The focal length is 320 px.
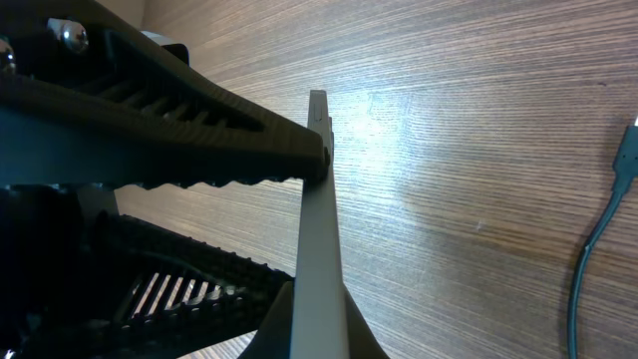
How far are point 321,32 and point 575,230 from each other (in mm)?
271

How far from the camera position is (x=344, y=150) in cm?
28.8

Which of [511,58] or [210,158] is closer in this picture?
[210,158]

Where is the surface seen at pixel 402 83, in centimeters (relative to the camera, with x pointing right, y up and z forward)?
(6.9, 7.7, 26.0)

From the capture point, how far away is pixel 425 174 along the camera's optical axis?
0.777ft

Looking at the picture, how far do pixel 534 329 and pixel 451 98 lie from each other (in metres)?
0.155

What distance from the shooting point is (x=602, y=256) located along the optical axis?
168mm

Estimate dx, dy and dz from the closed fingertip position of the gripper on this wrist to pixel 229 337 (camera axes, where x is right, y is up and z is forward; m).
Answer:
(-0.025, -0.012, 0.000)

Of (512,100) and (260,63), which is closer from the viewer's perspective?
(512,100)

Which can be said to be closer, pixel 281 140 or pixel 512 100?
pixel 281 140

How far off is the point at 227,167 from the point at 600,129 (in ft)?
0.682

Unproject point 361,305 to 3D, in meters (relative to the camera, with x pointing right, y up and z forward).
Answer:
(0.036, -0.101, 0.256)

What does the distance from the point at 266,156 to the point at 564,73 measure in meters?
0.208

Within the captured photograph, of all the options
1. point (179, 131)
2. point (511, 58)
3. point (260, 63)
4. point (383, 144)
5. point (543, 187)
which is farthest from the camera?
point (260, 63)

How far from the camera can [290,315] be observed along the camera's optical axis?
0.071 metres

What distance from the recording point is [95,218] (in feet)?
0.378

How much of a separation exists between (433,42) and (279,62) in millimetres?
179

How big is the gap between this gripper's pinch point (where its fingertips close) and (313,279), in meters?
0.027

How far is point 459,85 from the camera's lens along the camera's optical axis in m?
0.230

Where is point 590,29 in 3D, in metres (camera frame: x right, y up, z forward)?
(0.158, 0.086, 0.185)

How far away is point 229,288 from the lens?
0.108 meters

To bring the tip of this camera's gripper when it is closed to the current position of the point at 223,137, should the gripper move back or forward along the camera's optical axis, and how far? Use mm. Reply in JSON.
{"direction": "back", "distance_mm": 31}

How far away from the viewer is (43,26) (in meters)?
0.071

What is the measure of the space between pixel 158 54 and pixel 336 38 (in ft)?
0.864

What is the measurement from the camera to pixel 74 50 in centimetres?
7.5

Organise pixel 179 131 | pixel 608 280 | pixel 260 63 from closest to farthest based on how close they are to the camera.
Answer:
1. pixel 179 131
2. pixel 608 280
3. pixel 260 63

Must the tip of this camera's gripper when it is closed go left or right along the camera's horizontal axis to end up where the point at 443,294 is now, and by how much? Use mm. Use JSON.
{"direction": "right", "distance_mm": 86}
